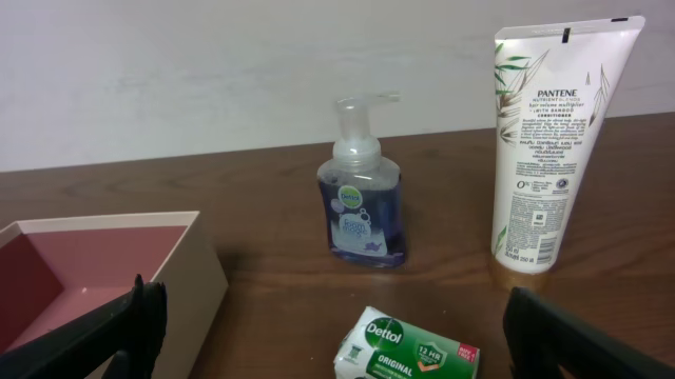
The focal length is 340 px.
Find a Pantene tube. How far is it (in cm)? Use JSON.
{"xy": [559, 59], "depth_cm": 20.7}
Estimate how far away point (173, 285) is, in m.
0.25
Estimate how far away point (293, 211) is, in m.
0.45
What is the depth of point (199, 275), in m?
0.29
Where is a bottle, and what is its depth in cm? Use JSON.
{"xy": [360, 175], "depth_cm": 29.0}
